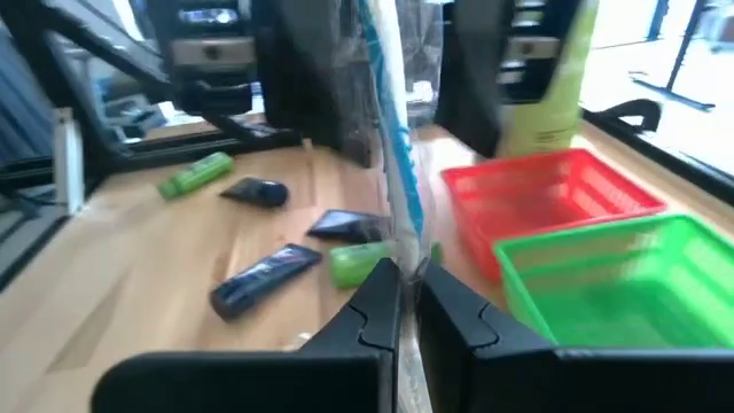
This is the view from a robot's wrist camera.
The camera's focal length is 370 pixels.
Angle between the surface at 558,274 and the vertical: 13°
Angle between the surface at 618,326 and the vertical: 90°
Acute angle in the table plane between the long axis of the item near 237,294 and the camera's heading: 35°
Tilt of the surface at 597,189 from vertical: 13°
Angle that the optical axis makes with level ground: 34°
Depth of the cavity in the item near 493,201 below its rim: 5 cm
